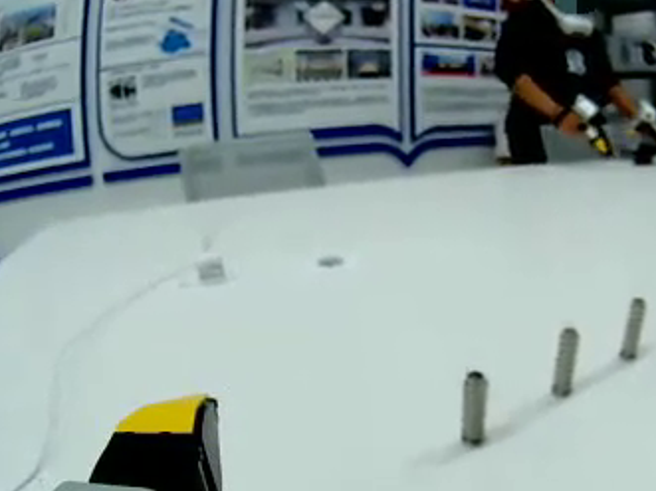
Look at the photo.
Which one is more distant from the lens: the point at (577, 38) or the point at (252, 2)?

point at (252, 2)

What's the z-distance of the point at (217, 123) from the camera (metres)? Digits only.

2.13

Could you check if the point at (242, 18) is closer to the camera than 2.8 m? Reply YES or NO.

YES

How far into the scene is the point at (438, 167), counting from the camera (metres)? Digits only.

2.50

